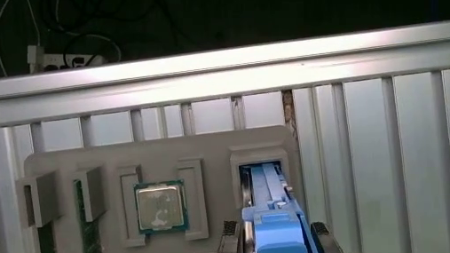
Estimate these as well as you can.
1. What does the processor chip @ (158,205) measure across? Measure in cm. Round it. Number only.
4
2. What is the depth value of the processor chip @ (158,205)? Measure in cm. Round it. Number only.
25
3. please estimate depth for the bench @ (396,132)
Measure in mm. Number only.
279
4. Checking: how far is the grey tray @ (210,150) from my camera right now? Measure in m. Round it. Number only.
0.27
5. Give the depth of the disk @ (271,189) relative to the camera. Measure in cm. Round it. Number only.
18
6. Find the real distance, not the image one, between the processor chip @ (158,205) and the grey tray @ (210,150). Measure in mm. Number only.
55
